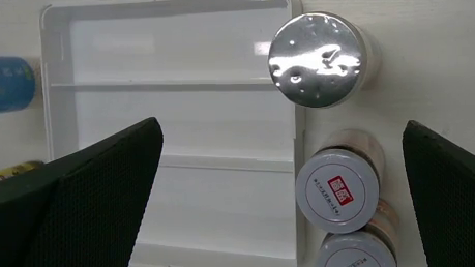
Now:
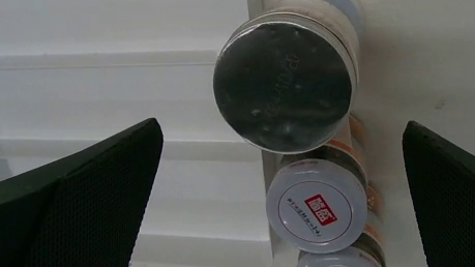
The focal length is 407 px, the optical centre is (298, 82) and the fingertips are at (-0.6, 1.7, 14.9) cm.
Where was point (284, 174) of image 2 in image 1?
[311, 160]
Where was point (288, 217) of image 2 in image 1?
[313, 198]
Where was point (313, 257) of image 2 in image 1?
[332, 237]
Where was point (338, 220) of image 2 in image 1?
[354, 201]
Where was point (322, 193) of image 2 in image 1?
[342, 174]
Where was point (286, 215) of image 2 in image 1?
[311, 196]
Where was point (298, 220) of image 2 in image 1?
[321, 200]
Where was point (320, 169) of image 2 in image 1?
[340, 154]
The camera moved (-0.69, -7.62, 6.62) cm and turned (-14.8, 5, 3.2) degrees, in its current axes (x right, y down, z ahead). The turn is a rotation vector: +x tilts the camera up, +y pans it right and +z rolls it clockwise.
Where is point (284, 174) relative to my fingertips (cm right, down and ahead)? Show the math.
In image 1: (311, 160)
Lens distortion: small
Corrected for the turn = (311, 160) rotated by (14.8, -5, -3.2) degrees = (277, 54)
Disparity in y = 54 - 174 = -120 px
Pixels from centre = 54 - 82 = -28 px
Depth = (focal length * move down - pixels from centre * move ahead) / disparity = (407 * (-7.62) - (-28) * 6.62) / (-120) = (-3101.34 - (-185.36)) / (-120) = -2915.98 / (-120) = 24.3 cm
Right of the camera = (x - centre x) * depth / focal length = (284 - 298) * 24.3 / 407 = -0.8 cm
Down from the camera = (y - centre y) * depth / focal length = (174 - 82) * 24.3 / 407 = 5.5 cm
From the fingertips = (right, down, depth) - fingertips = (-0.8, 5.5, 24.3) - (-0.6, 1.7, 14.9) = (-0.2, 3.8, 9.4) cm
Between the fingers? no
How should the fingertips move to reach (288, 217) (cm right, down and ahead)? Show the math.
In image 1: (313, 198)
Lens distortion: small
Corrected for the turn = (313, 198) rotated by (14.8, -5, -3.2) degrees = (281, 90)
Disparity in y = 90 - 217 = -127 px
Pixels from centre = 90 - 82 = 8 px
Depth = (focal length * move down - pixels from centre * move ahead) / disparity = (407 * (-7.62) - 8 * 6.62) / (-127) = (-3101.34 - 52.96) / (-127) = -3154.3 / (-127) = 24.8 cm
Right of the camera = (x - centre x) * depth / focal length = (288 - 298) * 24.8 / 407 = -0.6 cm
Down from the camera = (y - centre y) * depth / focal length = (217 - 82) * 24.8 / 407 = 8.2 cm
From the fingertips = (right, down, depth) - fingertips = (-0.6, 8.2, 24.8) - (-0.6, 1.7, 14.9) = (0.0, 6.5, 9.9) cm
Between the fingers? no
